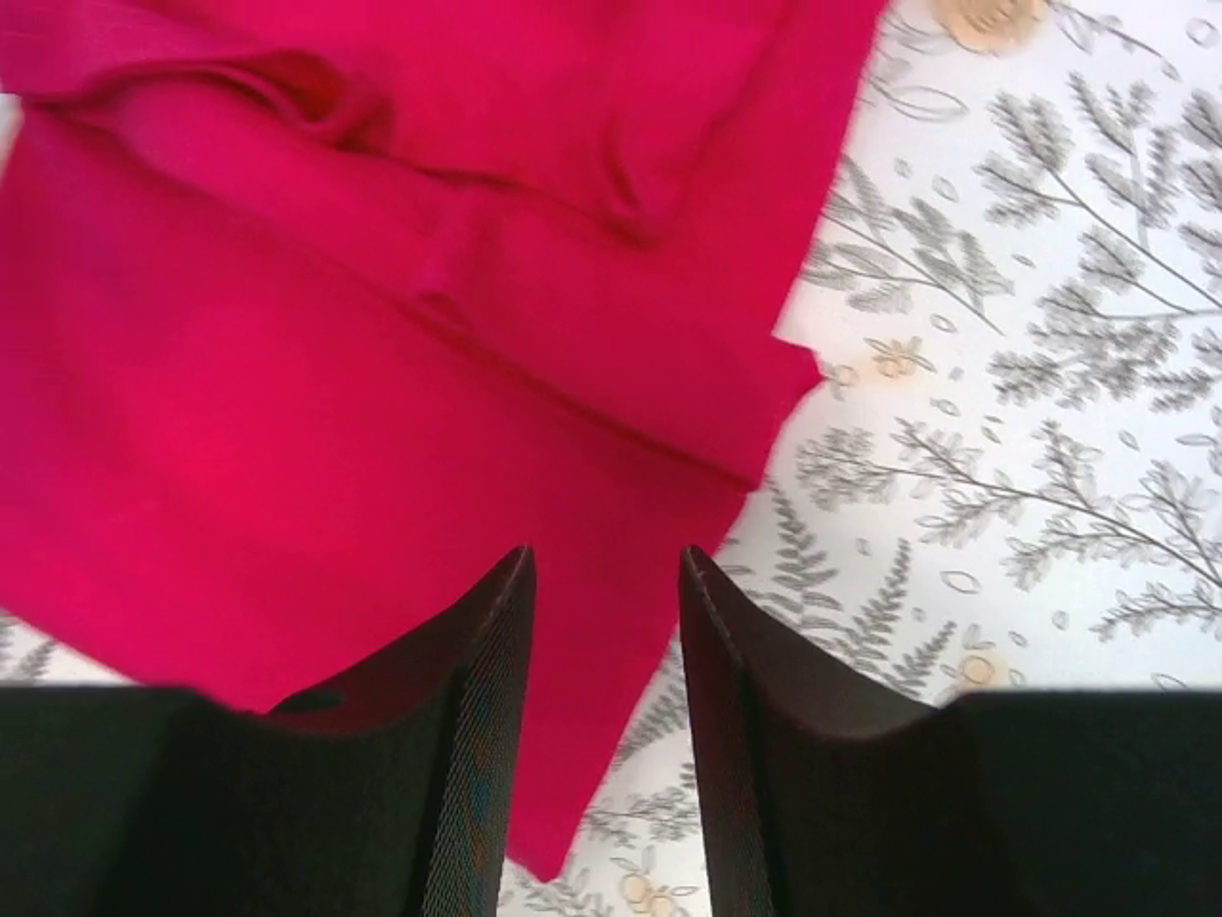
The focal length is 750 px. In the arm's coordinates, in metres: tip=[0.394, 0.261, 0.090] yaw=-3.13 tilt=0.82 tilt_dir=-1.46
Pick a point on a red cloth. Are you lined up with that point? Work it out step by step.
Red cloth: at (392, 291)
Where the gripper would land if lowered straight down: (633, 518)
Offset right in the image ≈ -0.065 m
Offset up in the image ≈ 0.065 m
Image right, in the arm's axes = (cos(yaw), sin(yaw)) = (cos(-3.13), sin(-3.13)) = (-1.000, -0.012)
Image up, in the arm's axes = (-sin(yaw), cos(yaw)) = (0.012, -1.000)
Move = offset right × image right + offset up × image up = -0.065 × (-1.000, -0.012) + 0.065 × (0.012, -1.000) = (0.066, -0.064) m
New position = tip + move = (0.394, 0.261) + (0.066, -0.064) = (0.460, 0.197) m
Length of the move = √(0.066² + (-0.064)²) = 0.092 m
Lined up (within 0.02 m)? 0.092 ≥ 0.02, so no
